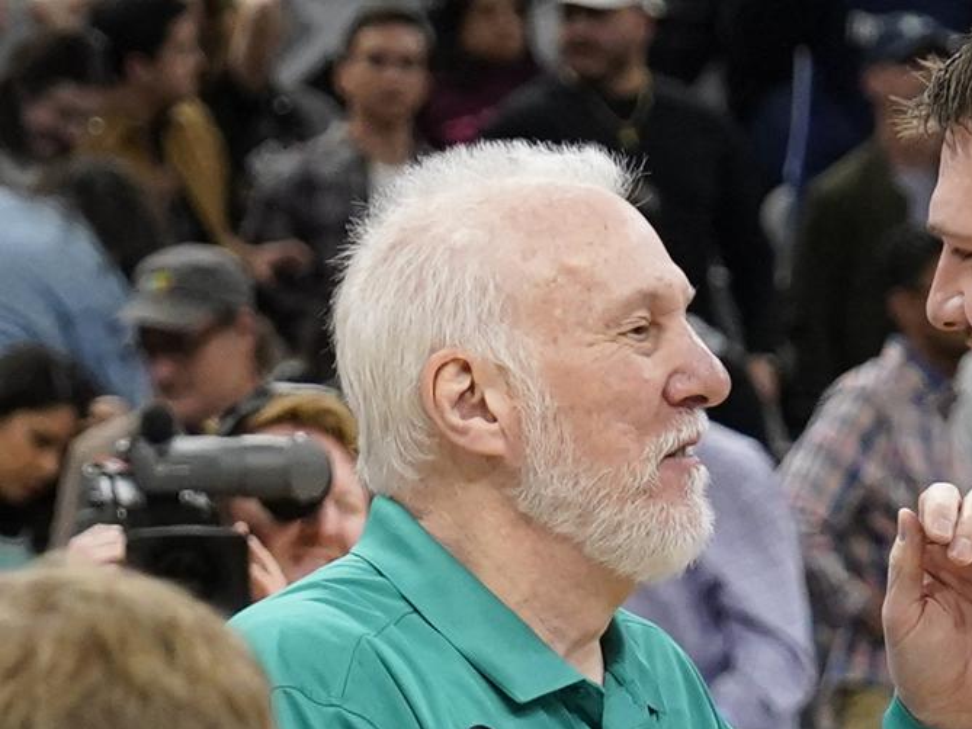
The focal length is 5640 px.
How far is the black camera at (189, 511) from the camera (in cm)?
765.6
